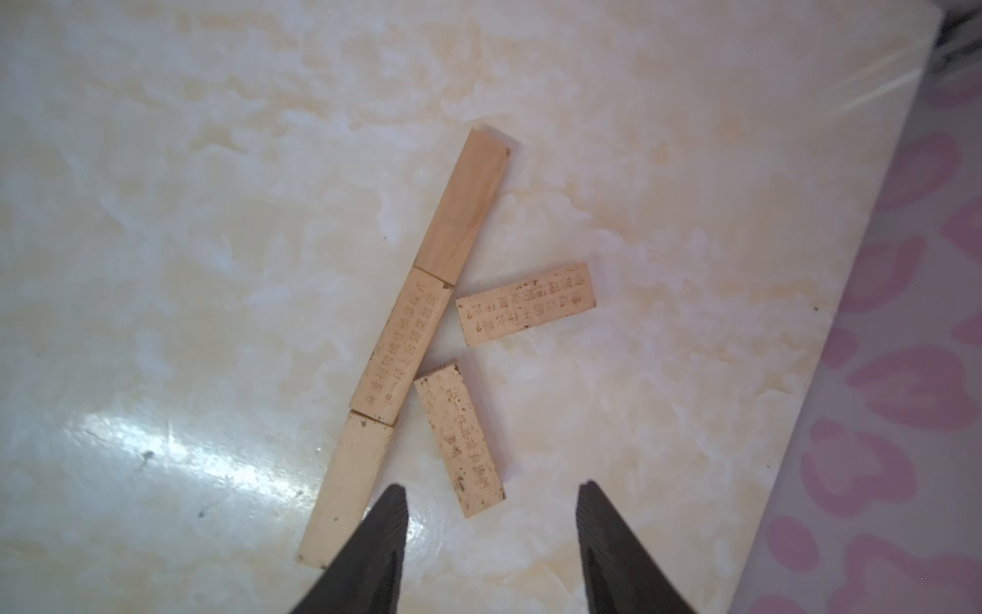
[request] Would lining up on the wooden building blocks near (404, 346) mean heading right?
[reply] no
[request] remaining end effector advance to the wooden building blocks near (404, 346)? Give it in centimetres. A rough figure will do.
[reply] 9 centimetres
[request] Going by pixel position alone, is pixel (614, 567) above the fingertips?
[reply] no
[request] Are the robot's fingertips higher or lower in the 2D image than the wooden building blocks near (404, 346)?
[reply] lower
